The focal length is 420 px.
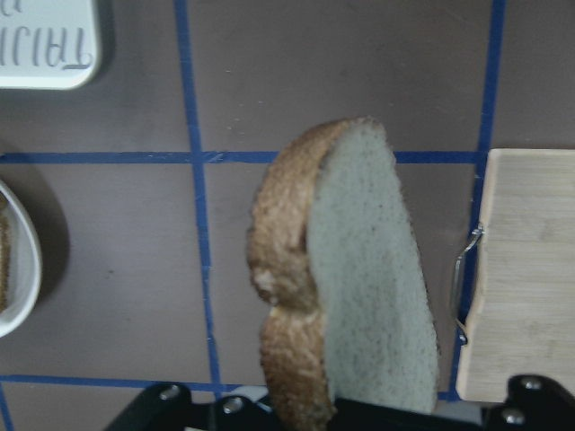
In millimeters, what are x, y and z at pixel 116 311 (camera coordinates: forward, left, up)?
(412, 171, -94)

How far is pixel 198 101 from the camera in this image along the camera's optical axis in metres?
0.343

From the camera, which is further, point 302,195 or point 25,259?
point 25,259

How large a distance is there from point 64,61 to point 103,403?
0.347 meters

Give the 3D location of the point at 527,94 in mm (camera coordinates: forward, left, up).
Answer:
(323, -185, 94)

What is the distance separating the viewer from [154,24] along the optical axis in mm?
327

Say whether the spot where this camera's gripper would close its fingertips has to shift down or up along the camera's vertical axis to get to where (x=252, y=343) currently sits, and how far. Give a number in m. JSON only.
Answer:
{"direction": "down", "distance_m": 0.069}

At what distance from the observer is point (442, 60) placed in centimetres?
32.0

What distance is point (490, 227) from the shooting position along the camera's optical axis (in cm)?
34.4

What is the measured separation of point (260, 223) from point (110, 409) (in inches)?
17.26

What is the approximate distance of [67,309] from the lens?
416mm

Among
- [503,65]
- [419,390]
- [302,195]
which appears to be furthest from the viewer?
[503,65]

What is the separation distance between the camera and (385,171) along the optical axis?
14.4 centimetres

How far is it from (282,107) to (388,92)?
8.5 cm

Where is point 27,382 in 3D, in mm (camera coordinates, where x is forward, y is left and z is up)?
(449, 283, -180)

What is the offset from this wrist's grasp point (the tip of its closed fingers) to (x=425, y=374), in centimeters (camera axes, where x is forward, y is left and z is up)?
(3.0, -5.0, -1.5)

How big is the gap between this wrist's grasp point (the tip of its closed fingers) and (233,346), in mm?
273

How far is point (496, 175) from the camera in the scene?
33.1 centimetres

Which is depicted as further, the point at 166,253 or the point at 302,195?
the point at 166,253

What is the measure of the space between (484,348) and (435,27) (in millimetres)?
278

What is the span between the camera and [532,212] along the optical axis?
333mm

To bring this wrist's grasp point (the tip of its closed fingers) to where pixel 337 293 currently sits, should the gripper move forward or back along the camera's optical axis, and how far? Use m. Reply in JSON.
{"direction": "back", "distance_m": 0.044}

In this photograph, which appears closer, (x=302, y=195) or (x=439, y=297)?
(x=302, y=195)

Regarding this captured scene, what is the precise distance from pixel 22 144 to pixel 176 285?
0.184 metres

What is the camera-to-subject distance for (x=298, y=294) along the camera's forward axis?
10.6 cm

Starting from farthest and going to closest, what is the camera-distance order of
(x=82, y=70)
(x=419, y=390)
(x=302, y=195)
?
(x=82, y=70), (x=419, y=390), (x=302, y=195)

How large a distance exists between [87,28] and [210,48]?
0.099m
